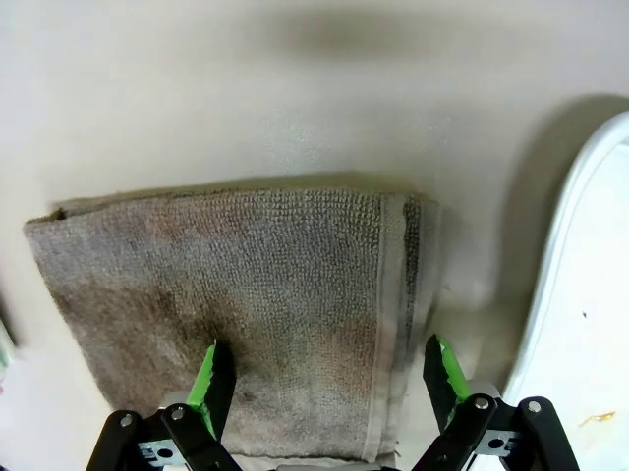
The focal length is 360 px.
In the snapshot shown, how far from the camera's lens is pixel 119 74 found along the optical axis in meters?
0.109

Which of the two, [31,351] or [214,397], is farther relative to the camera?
[31,351]

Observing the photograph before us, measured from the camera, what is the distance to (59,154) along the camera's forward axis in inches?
4.82

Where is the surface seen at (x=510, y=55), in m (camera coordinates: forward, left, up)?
(0.097, -0.066, 0.064)

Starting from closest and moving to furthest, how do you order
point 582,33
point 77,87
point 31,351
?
point 582,33
point 77,87
point 31,351

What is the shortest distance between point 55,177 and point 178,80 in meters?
0.074

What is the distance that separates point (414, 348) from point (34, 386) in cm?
26.5

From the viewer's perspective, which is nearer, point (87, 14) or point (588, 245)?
point (87, 14)

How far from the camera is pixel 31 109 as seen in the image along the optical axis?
11.4cm

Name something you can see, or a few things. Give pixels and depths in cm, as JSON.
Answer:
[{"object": "cloth", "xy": [256, 286], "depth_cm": 12.8}]

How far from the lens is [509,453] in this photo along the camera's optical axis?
83 millimetres

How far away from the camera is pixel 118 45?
0.104m

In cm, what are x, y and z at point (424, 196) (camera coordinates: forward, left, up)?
(12.0, -3.8, 1.6)

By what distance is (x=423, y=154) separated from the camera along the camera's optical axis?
0.115m

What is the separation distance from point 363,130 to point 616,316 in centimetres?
15.9

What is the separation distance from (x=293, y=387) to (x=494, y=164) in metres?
0.121

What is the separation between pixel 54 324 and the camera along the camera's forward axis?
0.163 m

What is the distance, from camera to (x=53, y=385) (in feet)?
0.618
